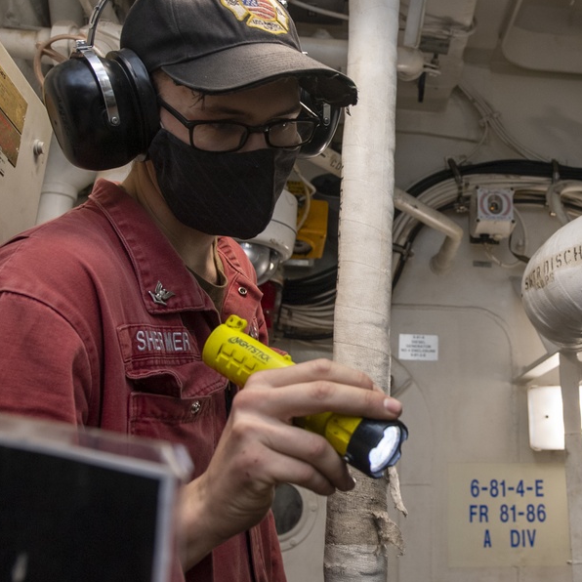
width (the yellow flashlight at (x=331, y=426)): 4 centimeters
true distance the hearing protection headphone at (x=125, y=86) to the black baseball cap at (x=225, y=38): 9 centimeters
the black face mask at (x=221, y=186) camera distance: 67 centimeters
